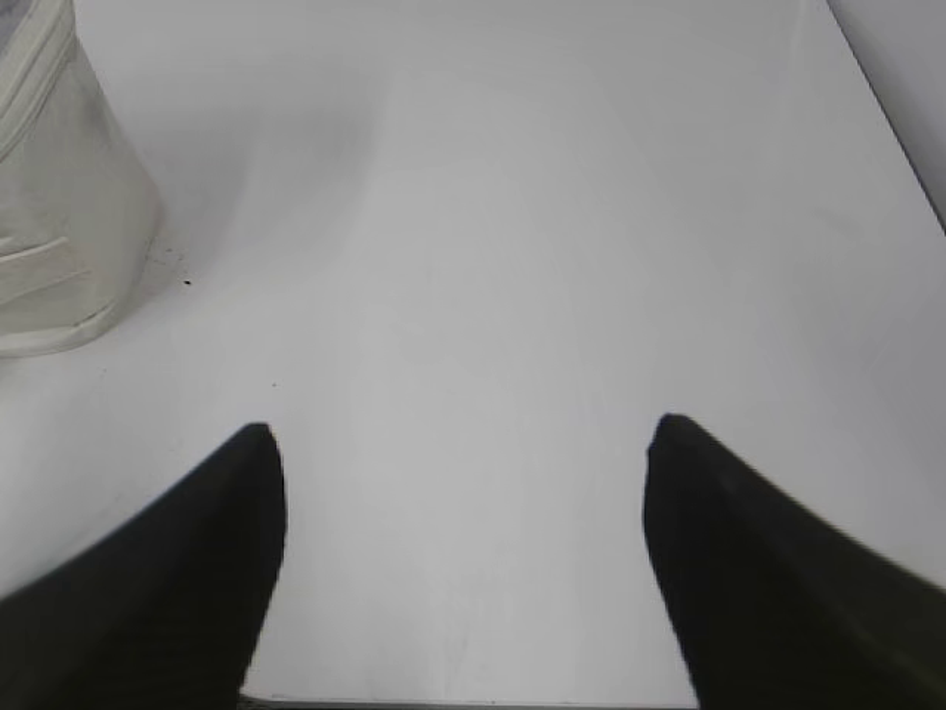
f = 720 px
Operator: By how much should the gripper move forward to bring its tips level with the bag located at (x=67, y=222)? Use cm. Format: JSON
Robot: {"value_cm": 23.2}
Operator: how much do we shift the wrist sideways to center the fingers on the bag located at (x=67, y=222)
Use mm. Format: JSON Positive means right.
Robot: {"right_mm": -180}
